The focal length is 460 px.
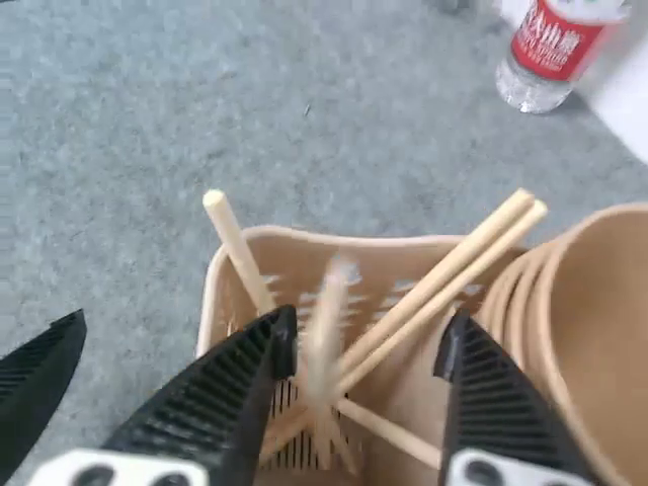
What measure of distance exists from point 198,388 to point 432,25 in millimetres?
447

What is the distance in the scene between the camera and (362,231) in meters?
0.321

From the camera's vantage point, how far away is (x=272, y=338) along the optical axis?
0.115 meters

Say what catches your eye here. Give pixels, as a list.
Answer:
- basket (214, 284)

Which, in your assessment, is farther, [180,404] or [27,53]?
[27,53]

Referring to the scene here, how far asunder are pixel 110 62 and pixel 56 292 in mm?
209

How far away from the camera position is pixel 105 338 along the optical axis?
0.279 m

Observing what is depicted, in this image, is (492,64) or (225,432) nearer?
(225,432)

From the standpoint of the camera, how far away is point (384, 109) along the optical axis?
1.256 feet

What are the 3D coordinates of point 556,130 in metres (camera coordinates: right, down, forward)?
(0.204, -0.096, 0.395)

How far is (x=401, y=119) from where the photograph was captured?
0.378 metres

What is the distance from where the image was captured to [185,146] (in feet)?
1.146

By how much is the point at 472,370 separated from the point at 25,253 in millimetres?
301

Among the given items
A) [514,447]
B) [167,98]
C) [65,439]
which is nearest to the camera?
[514,447]

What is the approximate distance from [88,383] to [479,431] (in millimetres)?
248

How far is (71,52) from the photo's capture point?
392mm

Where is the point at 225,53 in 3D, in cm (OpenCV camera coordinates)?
(-8.2, -16.7, 40.5)

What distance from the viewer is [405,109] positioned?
15.17 inches
